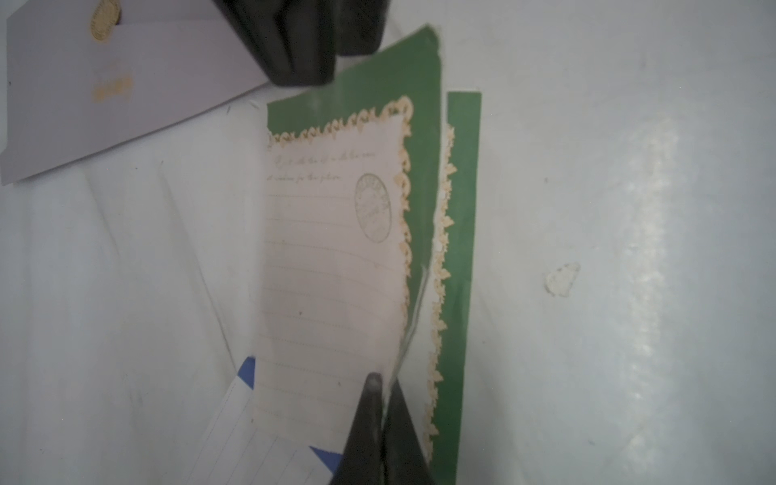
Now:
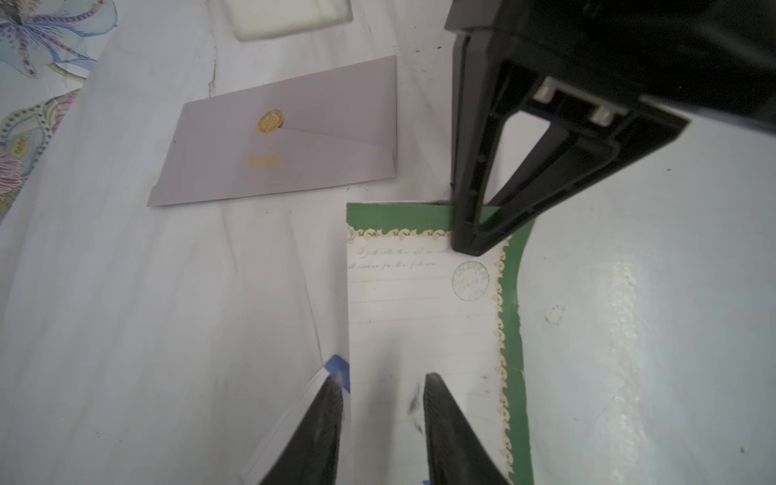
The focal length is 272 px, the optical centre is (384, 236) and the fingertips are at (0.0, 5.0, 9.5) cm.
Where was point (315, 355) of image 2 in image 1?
[226, 360]
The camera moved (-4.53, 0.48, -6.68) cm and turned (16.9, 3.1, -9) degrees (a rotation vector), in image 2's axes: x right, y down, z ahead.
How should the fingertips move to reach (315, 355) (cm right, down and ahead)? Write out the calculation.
In image 1: (226, 360)
Lens distortion: small
Corrected for the turn = (226, 360) rotated by (-16.9, -3.1, 9) degrees = (142, 446)
Shift in x = 142 − 315 = -173 px
Pixels from centre = 142 − 384 = -242 px
Depth = (focal length × move right − pixels from centre × move ahead) ÷ shift = (272 × (-4.53) − (-242) × (-6.68)) ÷ (-173) = (-1232.16 − 1616.56) ÷ (-173) = -2848.72 ÷ (-173) = 16.5 cm
Right of the camera ≈ -4.2 cm
Down from the camera ≈ 6.8 cm
From the fingertips = (right, down, depth) − fingertips = (-4.2, 6.8, 16.5) − (0.0, 5.0, 9.5) = (-4.2, 1.8, 7.0) cm
Between the fingers? no
